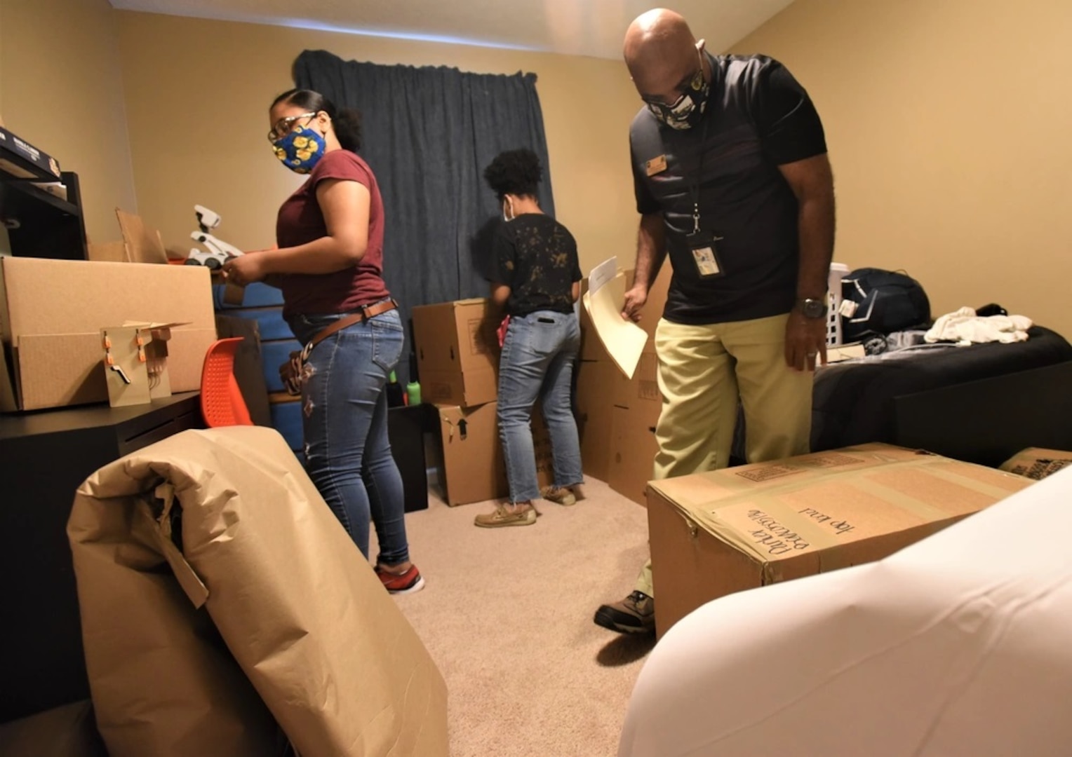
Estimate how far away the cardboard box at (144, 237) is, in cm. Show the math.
Opposite edges: (115, 209), (166, 263)
Real size: about 22.1 cm
Size in pixels = sqrt((166 - 115)^2 + (263 - 209)^2) = 74 px
Focal length: about 550 px
Depth = focal length * real size / size in pixels = 550 * 22.1 / 74 = 164.3 cm
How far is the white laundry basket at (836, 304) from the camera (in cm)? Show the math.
Opposite edges: (840, 263), (832, 348)
Real size: about 34.0 cm
Size in pixels = sqrt((840 - 832)^2 + (348 - 263)^2) = 85 px
Depth = focal length * real size / size in pixels = 550 * 34.0 / 85 = 220.0 cm
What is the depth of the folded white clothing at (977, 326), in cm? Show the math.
Opposite edges: (931, 326), (1031, 326)
Real size: about 34.8 cm
Size in pixels = 1031 - 931 = 100 px
Depth = focal length * real size / size in pixels = 550 * 34.8 / 100 = 191.4 cm
